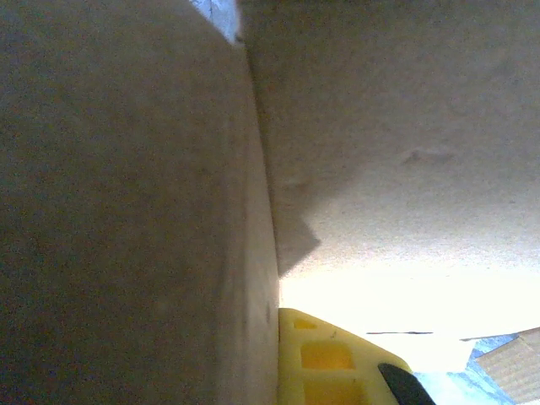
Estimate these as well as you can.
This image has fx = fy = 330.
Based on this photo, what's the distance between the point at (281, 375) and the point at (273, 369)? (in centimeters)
0.2 cm
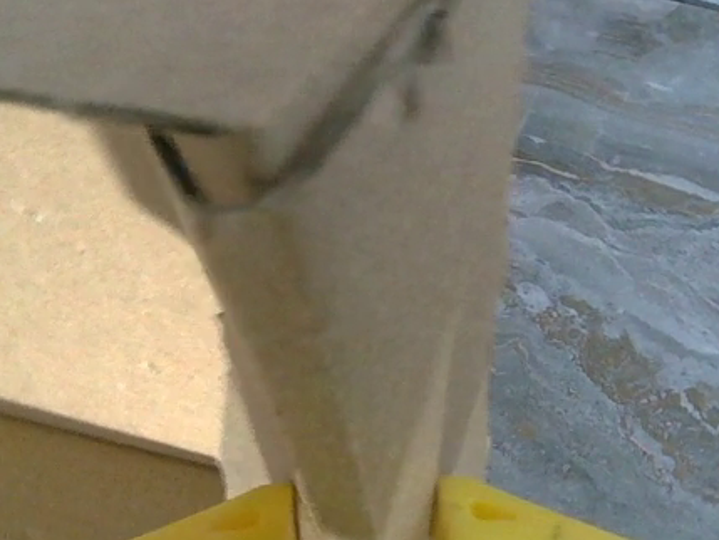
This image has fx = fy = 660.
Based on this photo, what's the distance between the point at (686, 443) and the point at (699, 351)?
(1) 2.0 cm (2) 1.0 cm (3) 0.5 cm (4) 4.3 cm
4
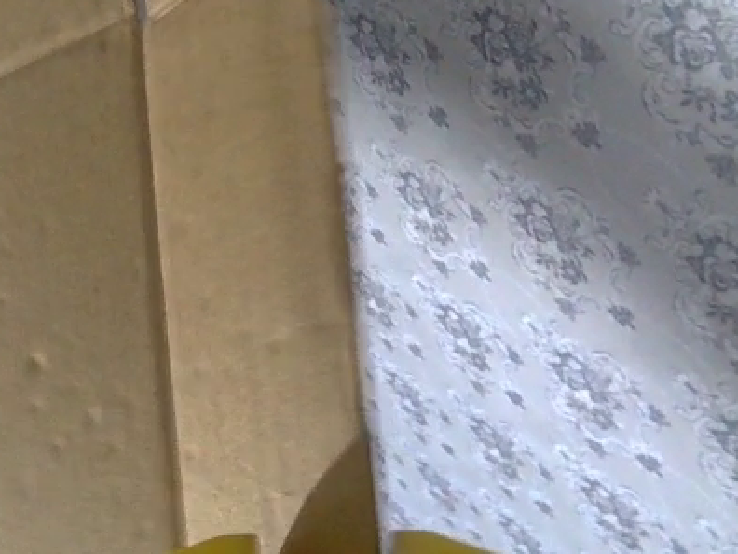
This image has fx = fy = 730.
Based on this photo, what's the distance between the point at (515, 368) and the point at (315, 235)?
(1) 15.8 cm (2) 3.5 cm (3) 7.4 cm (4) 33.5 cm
4
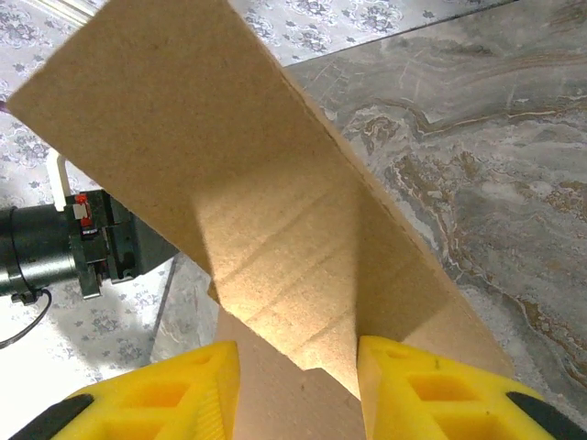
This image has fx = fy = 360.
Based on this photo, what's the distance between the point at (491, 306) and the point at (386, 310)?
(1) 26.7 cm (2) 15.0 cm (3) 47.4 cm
1
